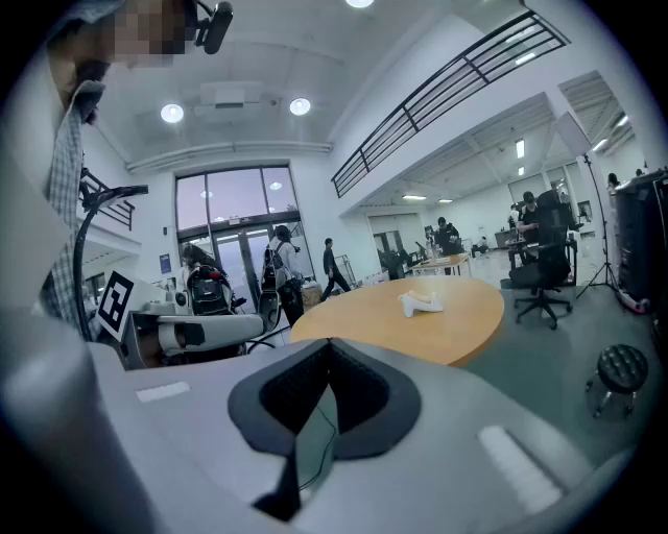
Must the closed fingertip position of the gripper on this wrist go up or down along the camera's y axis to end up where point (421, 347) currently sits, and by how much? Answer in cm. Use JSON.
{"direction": "down", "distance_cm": 17.2}

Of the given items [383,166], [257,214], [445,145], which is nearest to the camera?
[445,145]

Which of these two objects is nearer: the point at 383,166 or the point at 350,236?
the point at 383,166

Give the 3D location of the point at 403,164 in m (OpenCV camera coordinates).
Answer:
(1.243, -1.751, 2.378)

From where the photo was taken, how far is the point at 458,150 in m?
2.11

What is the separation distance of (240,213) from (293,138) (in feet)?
8.31

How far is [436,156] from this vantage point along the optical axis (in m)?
2.35

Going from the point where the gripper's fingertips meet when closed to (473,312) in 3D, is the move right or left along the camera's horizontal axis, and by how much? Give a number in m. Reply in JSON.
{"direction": "right", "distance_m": 0.472}

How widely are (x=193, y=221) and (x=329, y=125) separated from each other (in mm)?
4287

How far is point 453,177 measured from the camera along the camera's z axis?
3176 mm

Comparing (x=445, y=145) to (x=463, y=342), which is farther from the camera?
(x=445, y=145)

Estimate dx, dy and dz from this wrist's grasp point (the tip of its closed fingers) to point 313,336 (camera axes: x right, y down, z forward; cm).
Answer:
(-7.0, 23.6, 47.6)

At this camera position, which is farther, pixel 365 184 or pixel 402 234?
pixel 402 234

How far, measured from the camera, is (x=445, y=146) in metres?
1.73

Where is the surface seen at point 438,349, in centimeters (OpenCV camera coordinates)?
(26.6, 21.8, 32.2)

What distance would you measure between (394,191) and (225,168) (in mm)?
4554

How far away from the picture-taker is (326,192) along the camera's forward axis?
4.40 m

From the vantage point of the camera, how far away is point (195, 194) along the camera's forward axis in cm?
300.6

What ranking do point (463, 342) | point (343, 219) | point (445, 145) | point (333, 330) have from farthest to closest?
point (343, 219), point (445, 145), point (333, 330), point (463, 342)

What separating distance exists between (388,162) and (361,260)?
271.7 centimetres

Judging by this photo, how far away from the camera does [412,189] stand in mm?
3849

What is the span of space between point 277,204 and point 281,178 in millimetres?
860

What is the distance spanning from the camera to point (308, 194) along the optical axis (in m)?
4.16

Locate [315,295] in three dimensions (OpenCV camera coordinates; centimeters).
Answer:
(-43.1, 81.0, 383.5)

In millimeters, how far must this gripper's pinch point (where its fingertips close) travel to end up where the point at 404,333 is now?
448

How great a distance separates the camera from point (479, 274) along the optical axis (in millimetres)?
2849

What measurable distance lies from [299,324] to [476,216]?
579.3 cm
